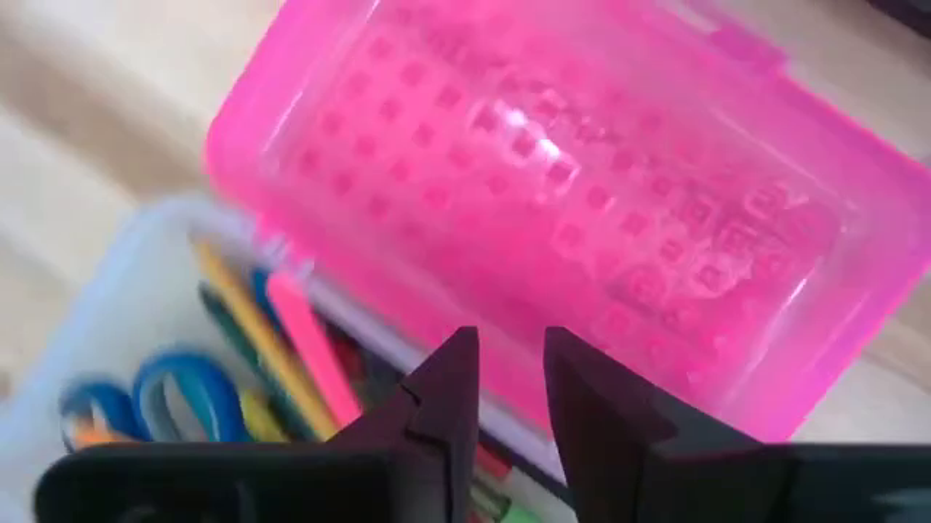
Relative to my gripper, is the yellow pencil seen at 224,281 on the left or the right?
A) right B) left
B)
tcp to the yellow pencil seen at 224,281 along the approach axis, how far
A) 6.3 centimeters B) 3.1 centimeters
A)
